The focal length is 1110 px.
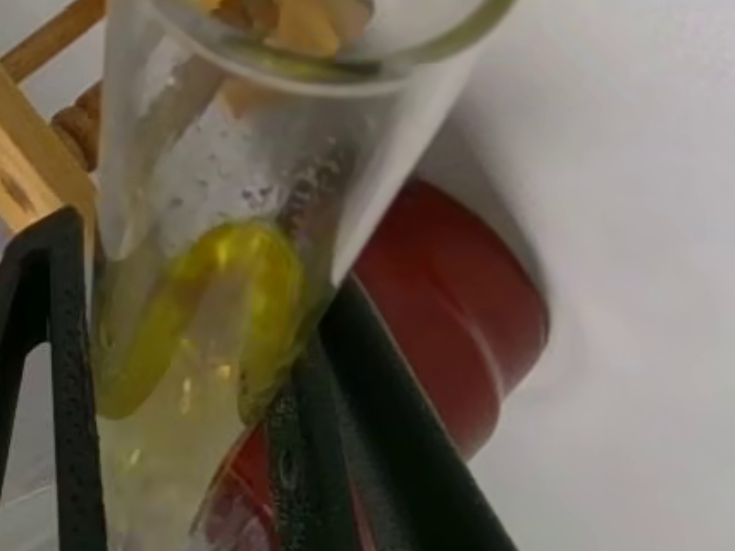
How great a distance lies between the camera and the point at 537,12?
227 mm

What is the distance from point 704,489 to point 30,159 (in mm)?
188

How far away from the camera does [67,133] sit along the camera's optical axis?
8.85 inches

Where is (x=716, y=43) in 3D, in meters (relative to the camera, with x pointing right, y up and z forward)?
(0.056, 0.039, 0.208)

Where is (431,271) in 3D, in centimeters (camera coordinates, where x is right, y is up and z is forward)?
(1.3, 0.1, 27.1)

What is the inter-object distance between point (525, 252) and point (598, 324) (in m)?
0.024

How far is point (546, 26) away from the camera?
22.9 cm

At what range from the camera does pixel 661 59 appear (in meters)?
0.218

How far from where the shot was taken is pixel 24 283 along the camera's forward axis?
0.116 metres

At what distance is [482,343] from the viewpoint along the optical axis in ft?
0.900

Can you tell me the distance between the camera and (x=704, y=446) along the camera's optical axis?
28.9 centimetres

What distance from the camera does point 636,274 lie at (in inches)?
10.30

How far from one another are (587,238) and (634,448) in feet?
0.239

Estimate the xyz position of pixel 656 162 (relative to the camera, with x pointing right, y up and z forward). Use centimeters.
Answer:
(5.3, 2.2, 23.6)

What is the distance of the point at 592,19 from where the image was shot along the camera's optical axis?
8.69 inches
